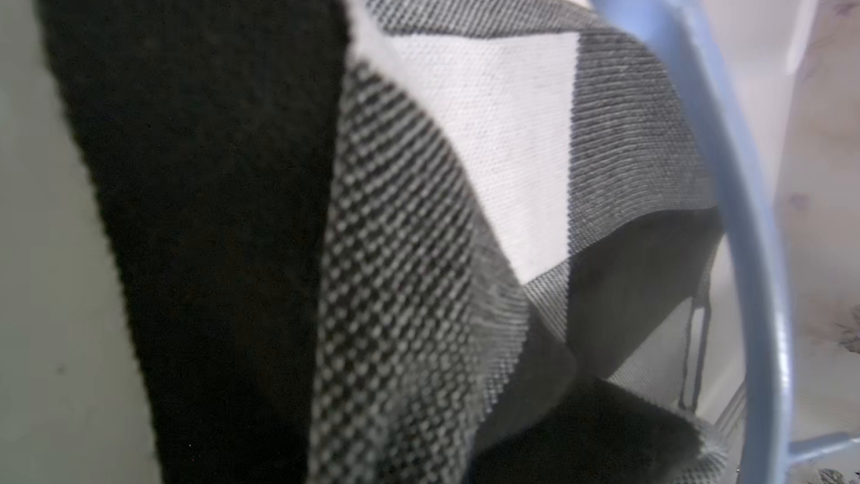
Query: How far must I translate sideways so my jaws align with the cloth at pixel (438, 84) in mm? Leave out the unit. Use signs: + is left.
Result: -10
Query: please estimate depth for the cloth
Measure in mm. Leave out the unit.
Result: 93
